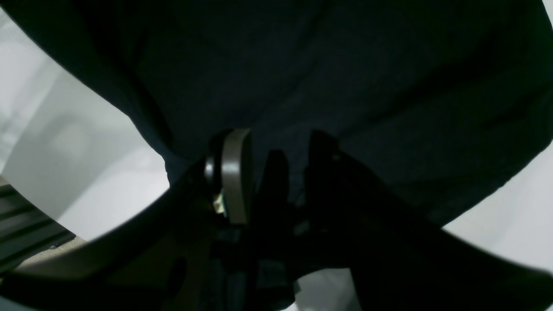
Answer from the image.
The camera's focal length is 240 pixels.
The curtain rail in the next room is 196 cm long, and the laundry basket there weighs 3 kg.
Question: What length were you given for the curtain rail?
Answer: The curtain rail is 196 cm long.

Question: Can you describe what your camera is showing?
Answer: A crumpled black cloth is spread over a pale surface, with dark gripper fingers reaching in from the bottom of the view.

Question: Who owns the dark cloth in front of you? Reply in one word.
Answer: Unknown

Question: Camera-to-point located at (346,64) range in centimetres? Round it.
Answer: 20

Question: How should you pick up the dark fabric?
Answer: Pinch a fold and lift gently.

